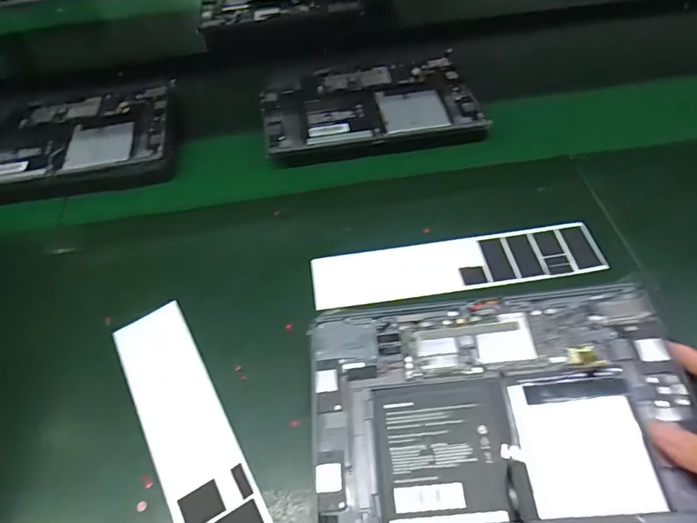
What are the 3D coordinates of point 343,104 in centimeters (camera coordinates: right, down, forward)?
(-0.6, -19.3, 58.3)

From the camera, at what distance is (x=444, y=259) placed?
45.7cm

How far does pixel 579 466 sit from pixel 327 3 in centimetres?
72.4

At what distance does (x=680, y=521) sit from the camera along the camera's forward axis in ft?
0.91

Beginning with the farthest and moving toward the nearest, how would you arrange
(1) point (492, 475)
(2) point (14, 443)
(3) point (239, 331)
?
(2) point (14, 443) → (3) point (239, 331) → (1) point (492, 475)

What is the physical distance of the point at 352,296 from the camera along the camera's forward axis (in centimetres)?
43.5

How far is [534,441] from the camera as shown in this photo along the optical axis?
316 mm

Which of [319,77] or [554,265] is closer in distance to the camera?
[554,265]

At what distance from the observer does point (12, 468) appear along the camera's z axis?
555mm

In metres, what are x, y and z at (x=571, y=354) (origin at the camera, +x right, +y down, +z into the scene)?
(0.163, 0.068, 0.346)

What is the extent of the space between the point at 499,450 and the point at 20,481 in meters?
0.57

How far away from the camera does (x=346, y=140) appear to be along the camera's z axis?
0.54m

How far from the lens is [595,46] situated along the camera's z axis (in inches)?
33.34

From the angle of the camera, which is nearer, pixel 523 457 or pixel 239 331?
pixel 523 457

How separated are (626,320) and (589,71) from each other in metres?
0.69

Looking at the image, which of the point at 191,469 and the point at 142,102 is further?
the point at 142,102

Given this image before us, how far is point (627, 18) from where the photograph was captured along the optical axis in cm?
81.0

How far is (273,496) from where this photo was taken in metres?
0.34

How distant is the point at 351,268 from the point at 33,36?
1.00 metres

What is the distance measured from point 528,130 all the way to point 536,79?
0.312ft

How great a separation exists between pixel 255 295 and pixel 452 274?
0.18m

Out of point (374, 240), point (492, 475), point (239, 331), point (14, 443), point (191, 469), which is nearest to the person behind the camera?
point (492, 475)

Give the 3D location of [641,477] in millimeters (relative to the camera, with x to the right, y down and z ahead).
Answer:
(183, 135, 297)
